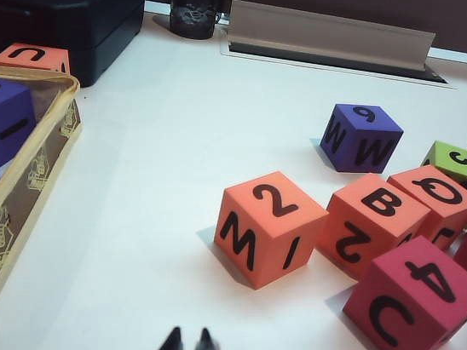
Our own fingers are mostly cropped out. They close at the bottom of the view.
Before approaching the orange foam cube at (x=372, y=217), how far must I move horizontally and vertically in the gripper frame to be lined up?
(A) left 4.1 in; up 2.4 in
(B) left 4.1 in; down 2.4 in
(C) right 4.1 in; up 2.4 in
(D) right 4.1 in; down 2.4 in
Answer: (D) right 4.1 in; down 2.4 in
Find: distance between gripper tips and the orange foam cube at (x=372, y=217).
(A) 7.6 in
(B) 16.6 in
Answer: (A) 7.6 in
